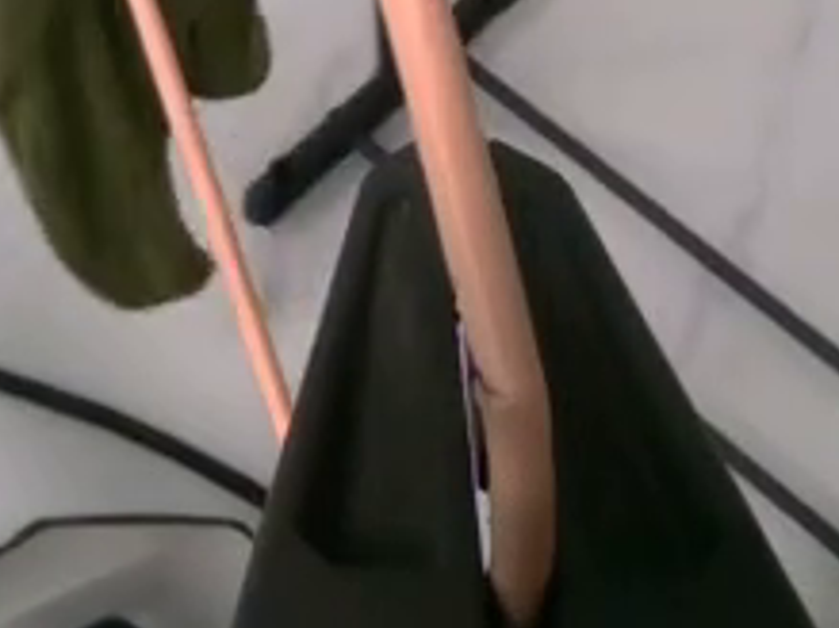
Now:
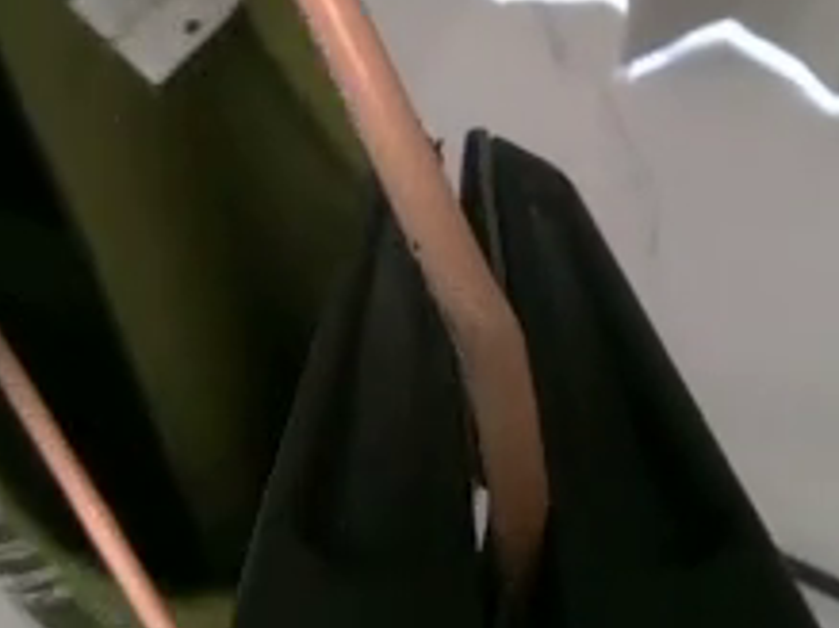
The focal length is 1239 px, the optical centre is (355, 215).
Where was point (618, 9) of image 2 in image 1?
out of view
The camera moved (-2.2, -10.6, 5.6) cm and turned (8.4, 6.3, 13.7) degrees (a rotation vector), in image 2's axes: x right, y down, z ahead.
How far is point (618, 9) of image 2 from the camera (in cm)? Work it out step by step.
Same point in image 1: out of view, so can't triangulate
Depth by eye ≈ 145.9 cm
